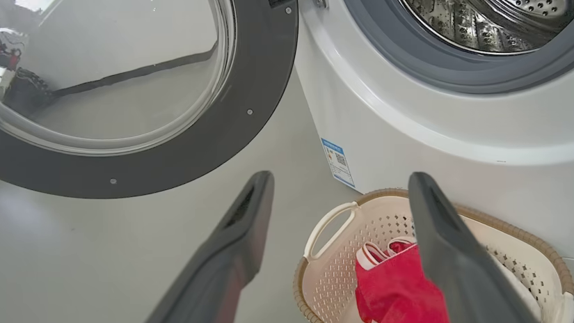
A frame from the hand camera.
- What depth does the camera see the clothes at (400, 308) at? Reply in plain English.
- I'd estimate 39.3 centimetres.
- For this image, determine the depth of the basket at (330, 287). Reply in plain English.
- Approximately 49.9 centimetres.
- What is the distance between the camera and the door at (261, 51)? Reply in plain English.
- Roughly 47.2 centimetres.
- The basket at (330, 287) to the door at (261, 51), how far? Reply in plain English.
- They're about 34.7 centimetres apart.
- The surface at (191, 220) or the surface at (495, 302), farther from camera? Reply in plain English.
- The surface at (191, 220) is the farther one.
- What distance separates the surface at (72, 234) from the camera? Reply in plain English.
- Around 94.0 centimetres.
